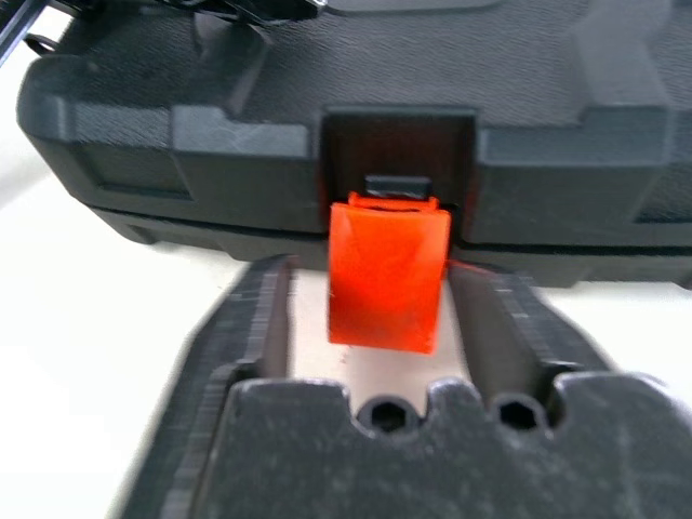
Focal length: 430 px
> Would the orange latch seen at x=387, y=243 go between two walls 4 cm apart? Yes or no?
Yes
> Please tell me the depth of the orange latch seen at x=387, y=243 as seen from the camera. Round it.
10 cm
